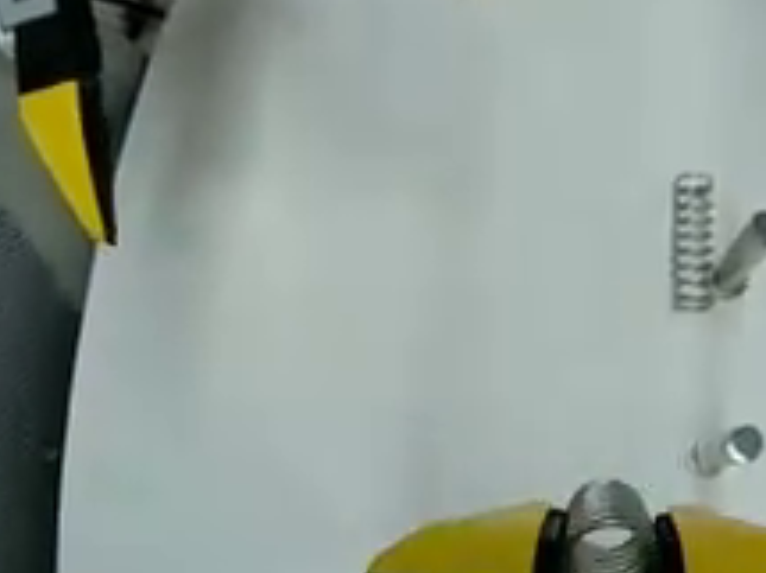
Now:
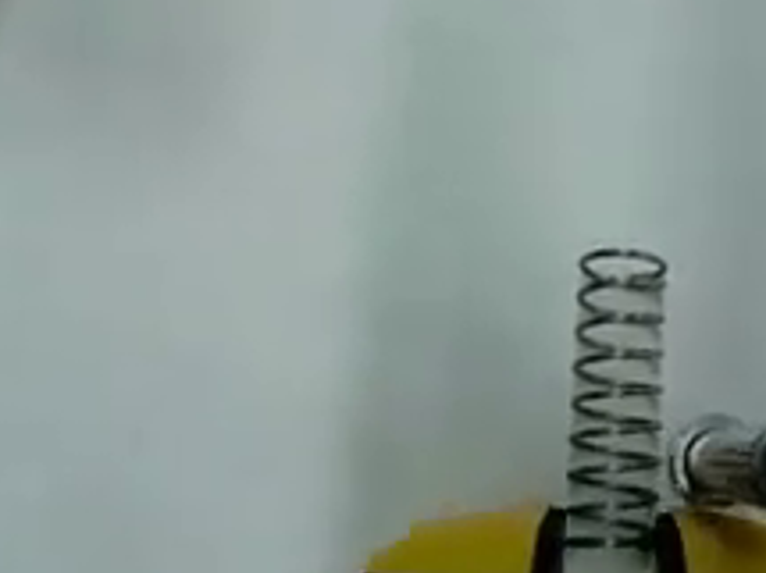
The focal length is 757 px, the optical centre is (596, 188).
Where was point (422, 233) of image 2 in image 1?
[583, 170]
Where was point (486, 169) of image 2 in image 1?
[613, 141]
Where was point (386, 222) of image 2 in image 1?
[564, 164]
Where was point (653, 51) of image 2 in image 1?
[693, 89]
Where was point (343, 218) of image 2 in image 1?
[542, 162]
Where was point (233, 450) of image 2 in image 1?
[483, 273]
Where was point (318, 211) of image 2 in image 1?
[528, 158]
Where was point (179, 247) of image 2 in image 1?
[448, 173]
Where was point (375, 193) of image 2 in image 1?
[558, 151]
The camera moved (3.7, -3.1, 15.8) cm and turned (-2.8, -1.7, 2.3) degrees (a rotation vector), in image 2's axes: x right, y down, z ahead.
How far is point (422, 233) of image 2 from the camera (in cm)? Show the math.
Match in image 1: (583, 170)
Lens distortion: small
With the camera's turn undone = (583, 170) rotated by (2.8, 1.7, -2.3) degrees = (604, 133)
Parallax in x = 604 - 422 = 182 px
Pixels from centre = 604 - 596 = 8 px
Depth = (focal length * move right - pixels from centre * move ahead) / parallax = (757 * 3.7 - 8 * 15.8) / 182 = (2800.9 - 126.4) / 182 = 2674.5 / 182 = 14.7 cm
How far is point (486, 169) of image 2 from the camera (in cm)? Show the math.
Match in image 1: (613, 141)
Lens distortion: small
With the camera's turn undone = (613, 141) rotated by (2.8, 1.7, -2.3) degrees = (633, 103)
Parallax in x = 633 - 486 = 147 px
Pixels from centre = 633 - 596 = 37 px
Depth = (focal length * move right - pixels from centre * move ahead) / parallax = (757 * 3.7 - 37 * 15.8) / 147 = (2800.9 - 584.6) / 147 = 2216.3 / 147 = 15.1 cm
